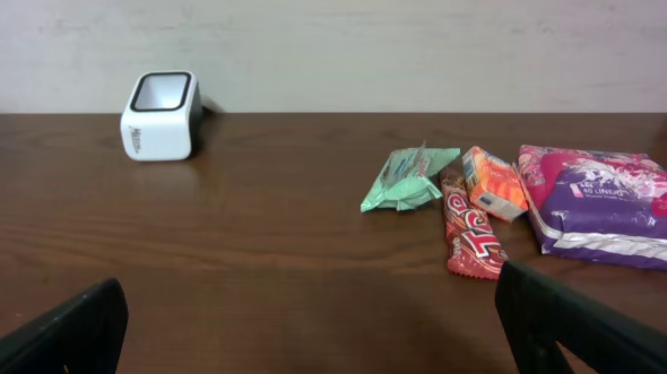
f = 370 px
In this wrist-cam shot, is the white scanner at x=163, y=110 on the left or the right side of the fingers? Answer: left
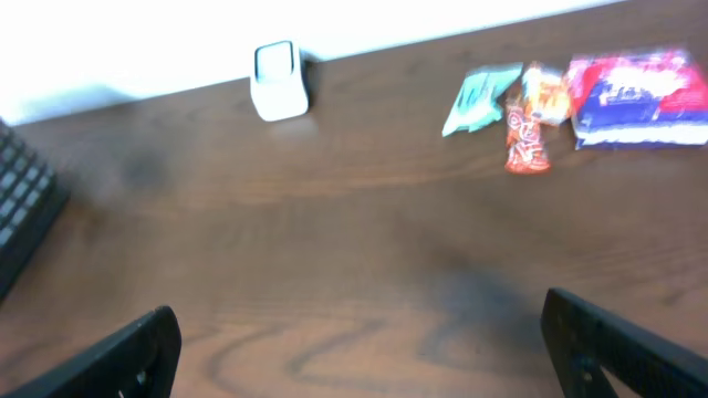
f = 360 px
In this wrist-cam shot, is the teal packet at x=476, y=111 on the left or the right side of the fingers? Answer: right
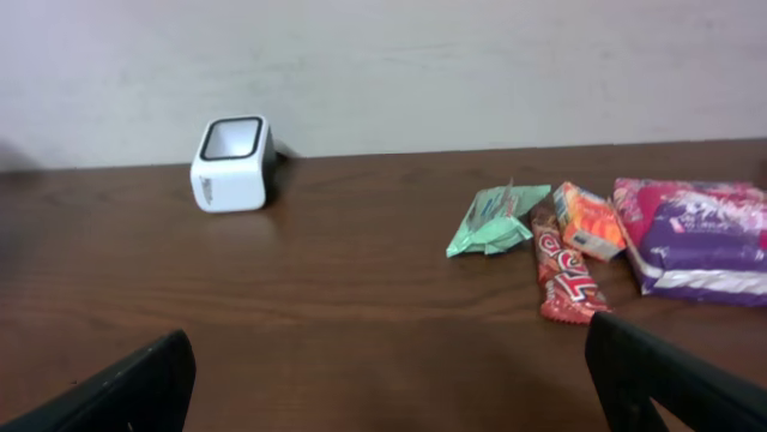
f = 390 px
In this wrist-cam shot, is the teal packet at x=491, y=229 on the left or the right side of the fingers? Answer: right
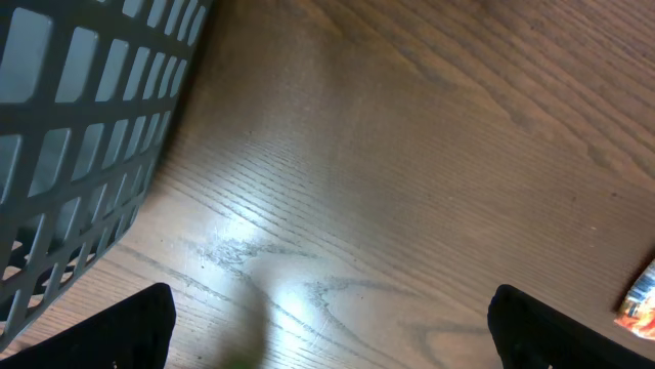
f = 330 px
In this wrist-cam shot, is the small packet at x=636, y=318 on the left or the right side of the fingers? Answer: right
